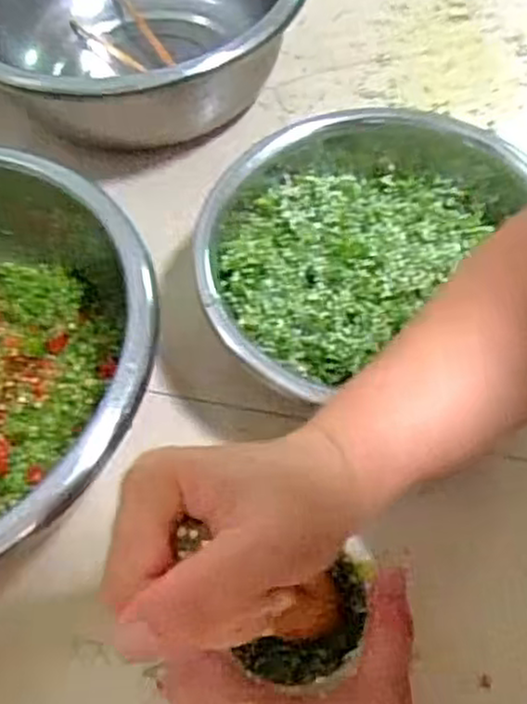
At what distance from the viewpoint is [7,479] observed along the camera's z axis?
0.495 meters

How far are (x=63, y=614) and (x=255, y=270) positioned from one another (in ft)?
0.870

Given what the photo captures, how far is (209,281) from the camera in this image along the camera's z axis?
48.9 cm

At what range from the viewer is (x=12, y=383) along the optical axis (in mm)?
508

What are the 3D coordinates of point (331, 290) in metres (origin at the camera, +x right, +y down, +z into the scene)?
(0.051, -0.046, 0.536)

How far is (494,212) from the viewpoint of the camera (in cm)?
57.0

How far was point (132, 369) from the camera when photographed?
1.440 ft

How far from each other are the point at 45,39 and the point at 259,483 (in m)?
0.674

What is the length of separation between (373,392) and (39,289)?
363mm

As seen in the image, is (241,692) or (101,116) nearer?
(241,692)

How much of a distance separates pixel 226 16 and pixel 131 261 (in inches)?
16.69

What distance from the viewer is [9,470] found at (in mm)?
496

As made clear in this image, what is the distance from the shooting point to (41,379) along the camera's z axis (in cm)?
52.6

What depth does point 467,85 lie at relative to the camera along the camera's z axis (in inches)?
28.13

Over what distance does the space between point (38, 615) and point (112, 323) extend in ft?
0.707

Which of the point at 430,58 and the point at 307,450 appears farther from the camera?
the point at 430,58

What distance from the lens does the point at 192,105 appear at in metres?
0.644

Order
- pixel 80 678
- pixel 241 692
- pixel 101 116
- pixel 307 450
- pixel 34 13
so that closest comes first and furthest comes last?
pixel 307 450 → pixel 241 692 → pixel 80 678 → pixel 101 116 → pixel 34 13

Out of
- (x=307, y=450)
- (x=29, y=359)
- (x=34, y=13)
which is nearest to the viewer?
(x=307, y=450)

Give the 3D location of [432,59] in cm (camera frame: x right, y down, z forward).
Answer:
(17.5, -30.1, 73.6)

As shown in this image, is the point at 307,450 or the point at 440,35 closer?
the point at 307,450

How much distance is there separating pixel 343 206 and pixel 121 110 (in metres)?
0.221

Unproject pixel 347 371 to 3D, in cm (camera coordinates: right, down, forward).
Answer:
(6.0, 1.3, 51.7)
